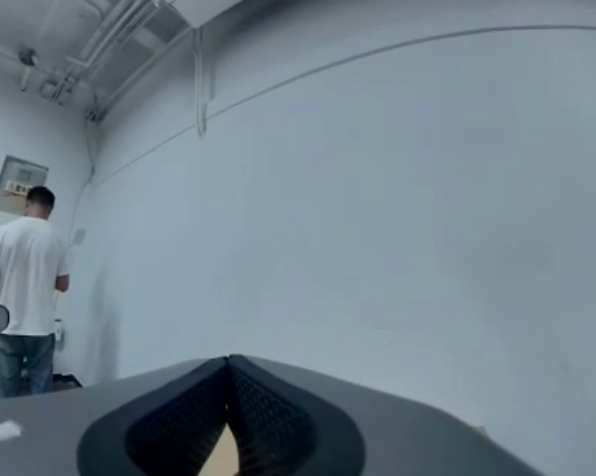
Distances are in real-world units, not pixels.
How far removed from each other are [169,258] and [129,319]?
504 mm

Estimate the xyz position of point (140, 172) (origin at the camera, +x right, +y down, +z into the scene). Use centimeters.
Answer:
(-103.2, -46.1, 130.3)

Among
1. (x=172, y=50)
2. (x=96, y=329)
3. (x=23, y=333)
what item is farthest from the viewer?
(x=172, y=50)

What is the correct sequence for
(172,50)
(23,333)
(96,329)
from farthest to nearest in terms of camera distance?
1. (172,50)
2. (96,329)
3. (23,333)

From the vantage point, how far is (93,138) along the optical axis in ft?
5.402

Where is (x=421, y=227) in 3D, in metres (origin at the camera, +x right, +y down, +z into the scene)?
(0.378, -0.031, 0.711)

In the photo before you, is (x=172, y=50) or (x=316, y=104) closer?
(x=316, y=104)

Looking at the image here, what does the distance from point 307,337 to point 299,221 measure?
0.402 meters

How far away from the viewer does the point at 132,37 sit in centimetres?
116.0

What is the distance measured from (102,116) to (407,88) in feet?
8.316

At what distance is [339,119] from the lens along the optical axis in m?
0.869

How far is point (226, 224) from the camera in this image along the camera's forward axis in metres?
0.963

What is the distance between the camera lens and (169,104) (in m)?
1.319

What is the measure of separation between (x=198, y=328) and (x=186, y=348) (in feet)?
0.428

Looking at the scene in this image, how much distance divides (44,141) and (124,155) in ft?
2.953

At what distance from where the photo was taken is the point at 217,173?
3.392ft

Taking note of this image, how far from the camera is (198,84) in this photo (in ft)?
3.794

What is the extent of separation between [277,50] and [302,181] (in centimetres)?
81.7

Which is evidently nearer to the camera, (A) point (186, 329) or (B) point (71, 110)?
(A) point (186, 329)

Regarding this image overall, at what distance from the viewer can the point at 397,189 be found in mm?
756

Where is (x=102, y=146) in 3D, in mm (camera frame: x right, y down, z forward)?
(-1797, -925, 1652)

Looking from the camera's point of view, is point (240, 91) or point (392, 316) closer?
point (392, 316)

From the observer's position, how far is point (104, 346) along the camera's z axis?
1.134 meters
